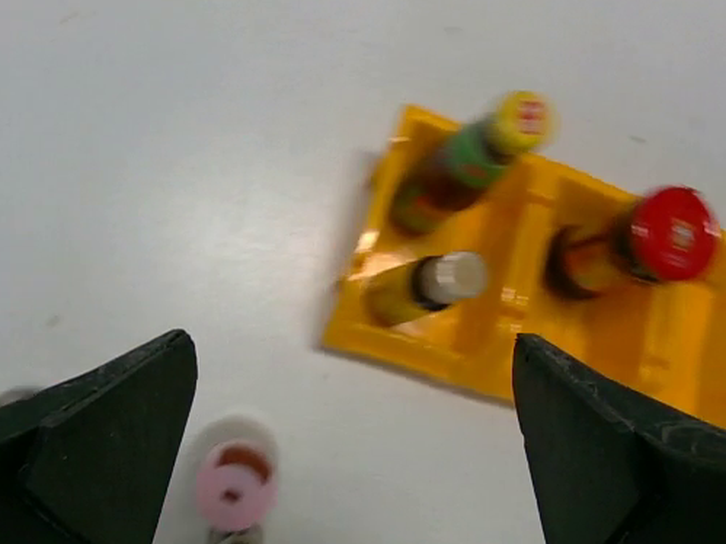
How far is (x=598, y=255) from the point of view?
0.412 metres

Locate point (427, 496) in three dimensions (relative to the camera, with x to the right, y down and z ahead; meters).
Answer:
(0.051, 0.179, 0.451)

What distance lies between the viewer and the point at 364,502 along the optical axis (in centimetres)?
44.0

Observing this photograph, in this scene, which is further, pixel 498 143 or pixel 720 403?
pixel 720 403

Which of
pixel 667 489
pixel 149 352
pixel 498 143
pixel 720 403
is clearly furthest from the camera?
pixel 720 403

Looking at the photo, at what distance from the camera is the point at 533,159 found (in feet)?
1.400

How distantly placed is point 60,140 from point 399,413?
336 mm

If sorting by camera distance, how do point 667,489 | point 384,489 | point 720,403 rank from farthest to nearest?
point 720,403, point 384,489, point 667,489

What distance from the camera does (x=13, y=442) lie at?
0.253 feet

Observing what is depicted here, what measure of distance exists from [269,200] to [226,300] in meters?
0.087

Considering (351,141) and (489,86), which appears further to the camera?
(489,86)

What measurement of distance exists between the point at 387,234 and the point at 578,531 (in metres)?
0.382

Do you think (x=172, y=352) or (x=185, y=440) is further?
(x=185, y=440)

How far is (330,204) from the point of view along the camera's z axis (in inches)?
18.54

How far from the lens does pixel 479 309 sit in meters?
0.432

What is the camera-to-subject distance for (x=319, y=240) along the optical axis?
46.4cm

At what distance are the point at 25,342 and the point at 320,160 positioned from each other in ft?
0.852

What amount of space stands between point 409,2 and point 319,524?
45.0cm

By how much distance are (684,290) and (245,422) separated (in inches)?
16.29

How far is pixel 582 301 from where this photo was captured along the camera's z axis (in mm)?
495

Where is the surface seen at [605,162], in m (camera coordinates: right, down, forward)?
(0.229, -0.103, 0.534)

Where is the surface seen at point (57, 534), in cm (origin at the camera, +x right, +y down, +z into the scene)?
(-4.7, 4.0, 8.7)

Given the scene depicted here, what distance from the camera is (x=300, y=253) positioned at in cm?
45.9
